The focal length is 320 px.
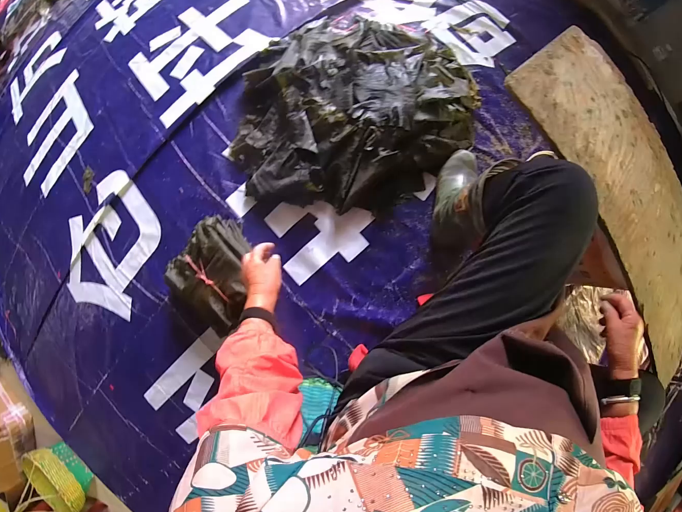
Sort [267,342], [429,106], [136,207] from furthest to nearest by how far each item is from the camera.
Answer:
1. [136,207]
2. [429,106]
3. [267,342]

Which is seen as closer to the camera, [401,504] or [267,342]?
[401,504]

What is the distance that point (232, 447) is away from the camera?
0.204m

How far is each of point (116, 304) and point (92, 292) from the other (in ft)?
0.360

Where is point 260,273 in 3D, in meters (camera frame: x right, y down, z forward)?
(-0.134, 0.029, 0.516)

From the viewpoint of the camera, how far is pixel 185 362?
74.3 centimetres

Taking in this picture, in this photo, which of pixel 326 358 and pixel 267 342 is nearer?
pixel 267 342

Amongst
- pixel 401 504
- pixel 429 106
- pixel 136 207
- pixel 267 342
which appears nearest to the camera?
pixel 401 504

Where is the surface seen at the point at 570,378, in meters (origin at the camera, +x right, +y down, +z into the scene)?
(0.210, 0.110, 0.216)

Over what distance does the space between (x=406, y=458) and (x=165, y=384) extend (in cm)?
83.3

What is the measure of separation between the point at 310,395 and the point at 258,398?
387mm

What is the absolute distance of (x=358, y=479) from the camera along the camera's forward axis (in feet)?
0.470

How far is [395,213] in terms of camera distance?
73.4 centimetres

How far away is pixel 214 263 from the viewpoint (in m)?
0.646

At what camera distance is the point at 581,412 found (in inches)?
7.64

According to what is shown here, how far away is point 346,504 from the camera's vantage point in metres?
0.128

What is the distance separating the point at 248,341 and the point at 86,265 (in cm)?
74.3

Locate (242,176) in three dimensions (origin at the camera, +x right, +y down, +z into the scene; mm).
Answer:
(-245, -198, 743)

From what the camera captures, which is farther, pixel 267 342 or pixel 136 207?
pixel 136 207

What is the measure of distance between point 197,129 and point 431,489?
2.906 ft

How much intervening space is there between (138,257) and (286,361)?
602 mm

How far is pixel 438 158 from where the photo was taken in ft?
2.312

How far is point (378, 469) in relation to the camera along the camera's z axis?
5.80 inches
